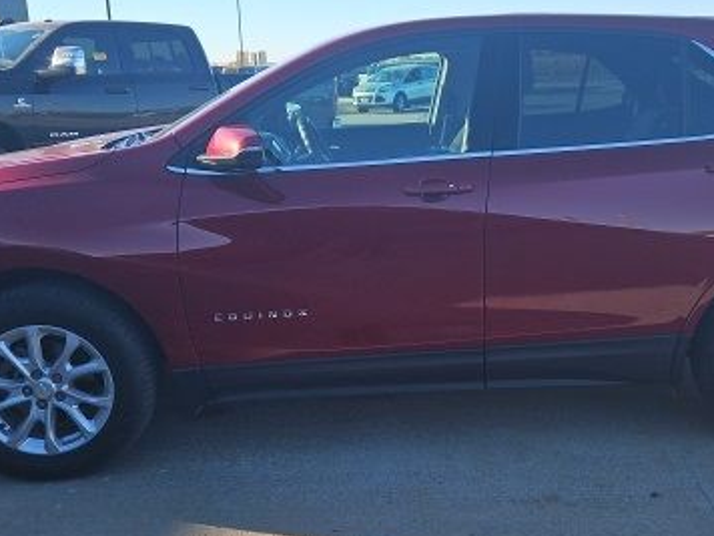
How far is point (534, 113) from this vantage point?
3.72 m

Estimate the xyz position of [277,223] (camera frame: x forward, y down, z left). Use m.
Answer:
(3.64, -0.17, 0.30)

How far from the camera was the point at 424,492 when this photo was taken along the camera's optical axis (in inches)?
142

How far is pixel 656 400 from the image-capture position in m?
4.41

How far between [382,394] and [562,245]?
3.10ft

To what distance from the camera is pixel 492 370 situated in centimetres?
377

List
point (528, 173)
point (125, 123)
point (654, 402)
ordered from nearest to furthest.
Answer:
point (528, 173) < point (654, 402) < point (125, 123)

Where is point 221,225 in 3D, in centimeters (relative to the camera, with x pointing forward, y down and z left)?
(365, -16, 51)

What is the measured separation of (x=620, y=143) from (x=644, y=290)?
23.8 inches

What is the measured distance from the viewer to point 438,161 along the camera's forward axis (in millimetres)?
3666

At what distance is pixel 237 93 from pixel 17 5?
54394mm

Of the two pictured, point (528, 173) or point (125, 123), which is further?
point (125, 123)

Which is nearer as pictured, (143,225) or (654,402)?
(143,225)

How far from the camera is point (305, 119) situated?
3.82 m

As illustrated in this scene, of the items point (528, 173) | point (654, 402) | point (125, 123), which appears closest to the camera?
point (528, 173)

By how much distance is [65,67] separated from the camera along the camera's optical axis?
8741 millimetres

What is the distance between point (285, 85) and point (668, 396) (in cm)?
237

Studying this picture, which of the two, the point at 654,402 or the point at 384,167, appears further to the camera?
the point at 654,402

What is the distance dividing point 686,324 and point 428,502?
1286 millimetres

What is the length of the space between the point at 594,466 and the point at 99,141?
261 centimetres

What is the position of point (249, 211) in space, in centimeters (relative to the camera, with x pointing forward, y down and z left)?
(364, -22, 41)

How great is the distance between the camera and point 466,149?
12.1 ft

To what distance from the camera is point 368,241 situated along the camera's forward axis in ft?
11.9
